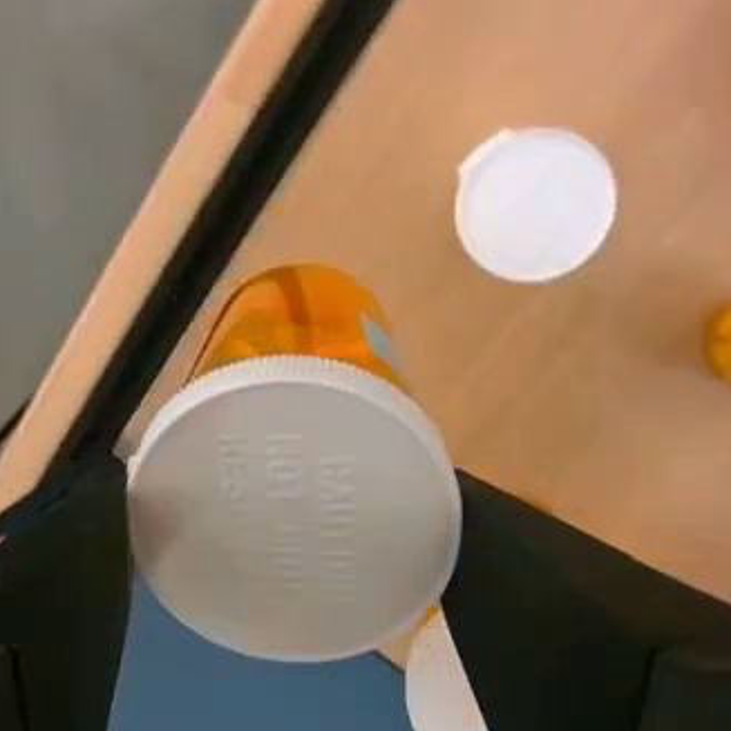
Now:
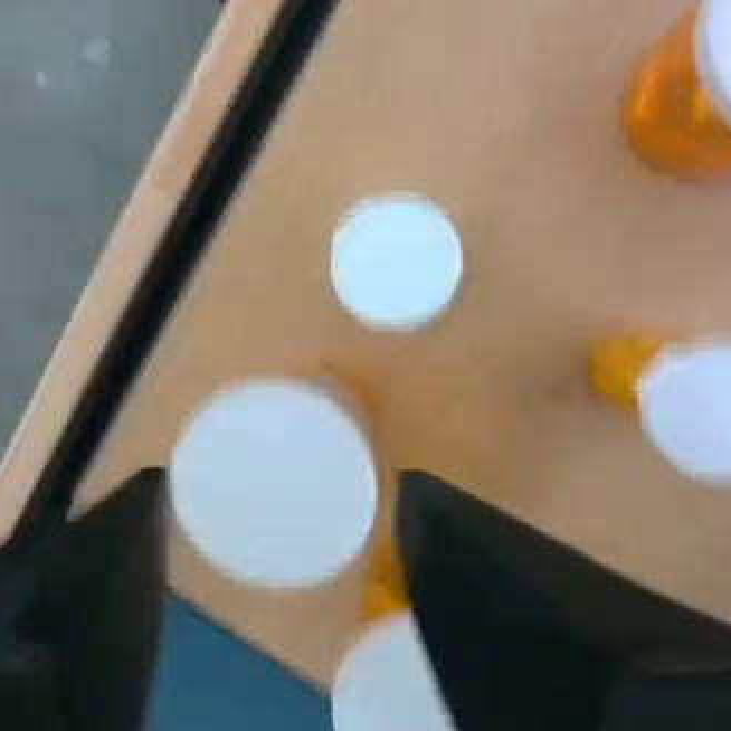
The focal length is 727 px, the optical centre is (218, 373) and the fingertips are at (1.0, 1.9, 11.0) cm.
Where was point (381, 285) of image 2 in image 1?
[516, 233]
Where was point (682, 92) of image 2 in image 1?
out of view
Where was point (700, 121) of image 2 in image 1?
out of view
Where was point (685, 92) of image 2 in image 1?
out of view
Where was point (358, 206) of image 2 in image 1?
[495, 135]
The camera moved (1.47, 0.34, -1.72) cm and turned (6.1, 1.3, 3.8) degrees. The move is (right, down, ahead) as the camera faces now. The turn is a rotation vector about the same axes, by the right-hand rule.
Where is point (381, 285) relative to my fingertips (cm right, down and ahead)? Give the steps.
Match in image 1: (516, 233)
Lens distortion: small
With the camera's turn undone = (516, 233) rotated by (-6.1, -1.3, -3.8) degrees = (485, 294)
Shift in x = 485 - 381 = 104 px
Pixels from centre = 485 - 218 = 267 px
Depth = (focal length * move right - pixels from centre * move ahead) / shift = (727 * 1.47 - 267 * (-1.72)) / 104 = (1068.69 - (-459.24)) / 104 = 1527.93 / 104 = 14.7 cm
Right of the camera = (x - centre x) * depth / focal length = (381 - 218) * 14.7 / 727 = 3.3 cm
Down from the camera = (y - centre y) * depth / focal length = (285 - 373) * 14.7 / 727 = -1.8 cm
Offset = (right, down, depth) - fingertips = (3.3, -1.8, 14.7) - (1.0, 1.9, 11.0) = (2.3, -3.7, 3.7) cm
Would the fingertips close on that exact spot? no
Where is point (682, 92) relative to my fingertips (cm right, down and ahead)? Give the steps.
Match in image 1: out of view, so can't triangulate
Depth by eye ~ 16.3 cm
Right of the camera ~ 10.6 cm
Down from the camera ~ -6.4 cm
Offset = (right, down, depth) - fingertips = (10.6, -6.4, 16.3) - (1.0, 1.9, 11.0) = (9.6, -8.3, 5.3) cm
Would the fingertips close on that exact spot? no
